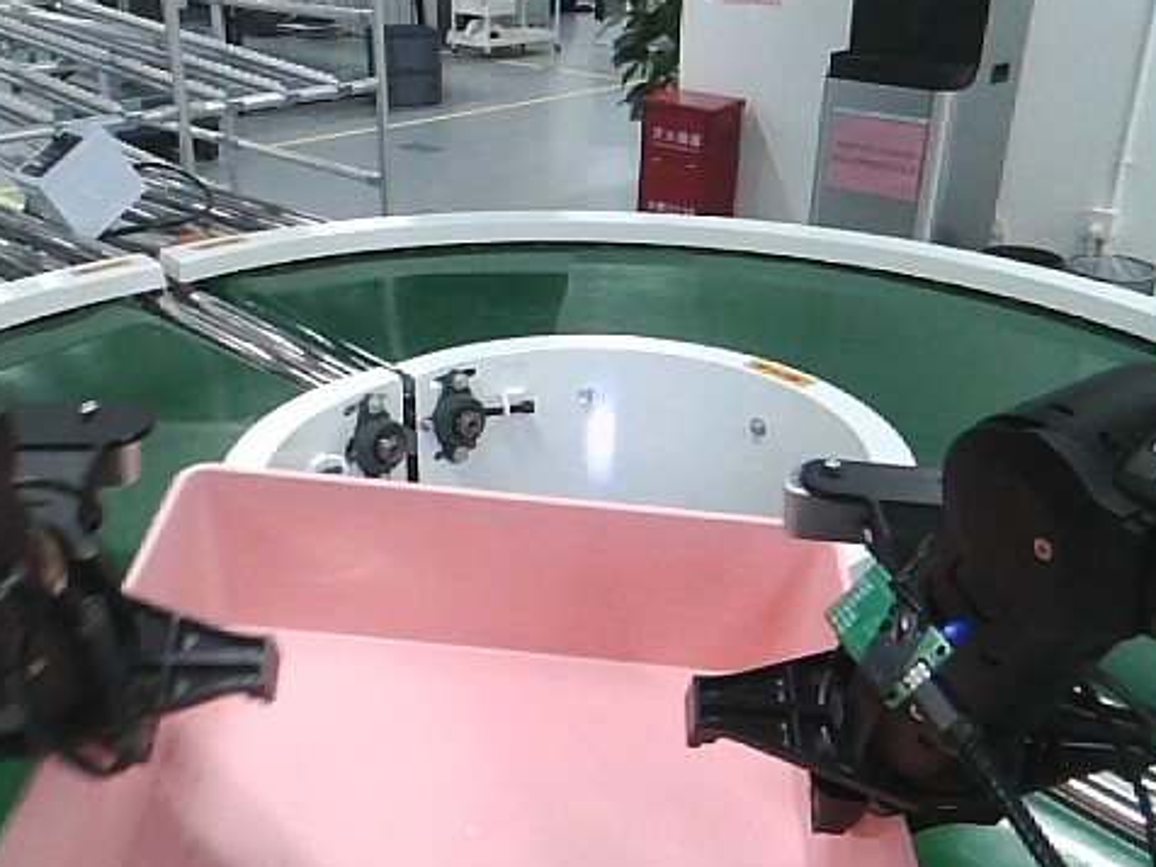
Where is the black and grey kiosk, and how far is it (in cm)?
(909, 134), 331.3 cm
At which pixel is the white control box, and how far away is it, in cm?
(74, 171), 199.2 cm
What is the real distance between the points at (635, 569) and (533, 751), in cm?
10.5
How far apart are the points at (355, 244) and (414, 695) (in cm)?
125.3
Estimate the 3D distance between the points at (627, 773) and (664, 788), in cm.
1.9
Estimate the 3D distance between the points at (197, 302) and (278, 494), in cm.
113.5
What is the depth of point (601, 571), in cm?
61.0
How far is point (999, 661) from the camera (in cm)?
35.1
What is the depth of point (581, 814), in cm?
56.1
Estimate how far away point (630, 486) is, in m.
1.407
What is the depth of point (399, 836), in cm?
54.3
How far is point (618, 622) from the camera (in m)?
0.627
